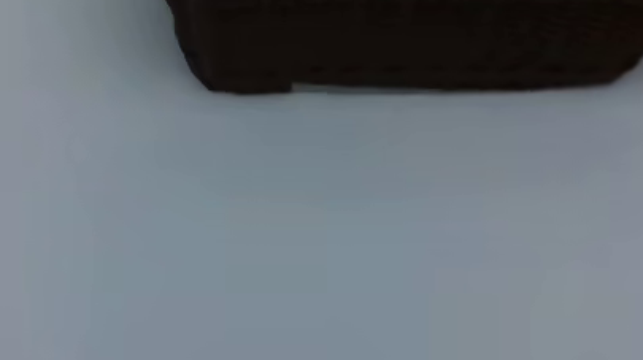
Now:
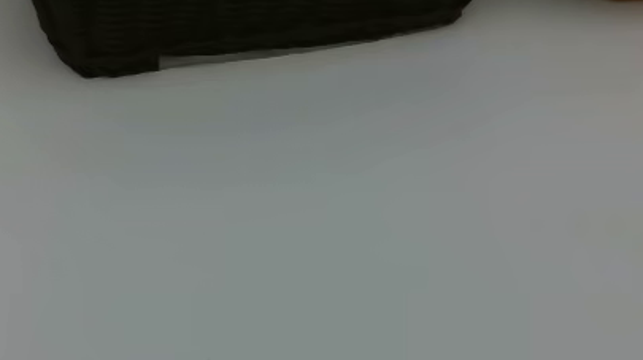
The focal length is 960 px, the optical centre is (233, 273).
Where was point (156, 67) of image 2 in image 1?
[288, 89]
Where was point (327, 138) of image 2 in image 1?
[458, 197]
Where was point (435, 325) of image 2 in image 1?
out of view
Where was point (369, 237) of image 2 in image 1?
[489, 317]
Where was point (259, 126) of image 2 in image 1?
[388, 171]
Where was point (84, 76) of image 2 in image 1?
[210, 89]
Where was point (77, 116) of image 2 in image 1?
[199, 133]
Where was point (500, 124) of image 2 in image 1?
out of view
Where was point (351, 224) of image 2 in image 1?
[472, 299]
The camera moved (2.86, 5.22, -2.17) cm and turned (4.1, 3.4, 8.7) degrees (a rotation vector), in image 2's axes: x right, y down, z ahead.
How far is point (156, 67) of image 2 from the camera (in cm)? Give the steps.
Same point in image 1: (288, 89)
Lens distortion: small
With the camera's turn undone = (288, 89) rotated by (-4.1, -3.4, -8.7) degrees = (208, 157)
Disparity in y = 157 - 67 = 90 px
Pixels from centre = 157 - 273 = -116 px
Depth = (focal length * move down - pixels from centre * move ahead) / disparity = (960 * 5.22 - (-116) * (-2.17)) / 90 = (5011.2 - 251.72) / 90 = 4759.48 / 90 = 52.9 cm
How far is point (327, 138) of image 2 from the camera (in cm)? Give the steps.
Same point in image 1: (458, 197)
Lens distortion: small
With the camera's turn undone = (458, 197) rotated by (-4.1, -3.4, -8.7) degrees = (389, 238)
Disparity in y = 238 - 138 = 100 px
Pixels from centre = 238 - 273 = -35 px
Depth = (focal length * move down - pixels from centre * move ahead) / disparity = (960 * 5.22 - (-35) * (-2.17)) / 100 = (5011.2 - 75.95) / 100 = 4935.25 / 100 = 49.4 cm
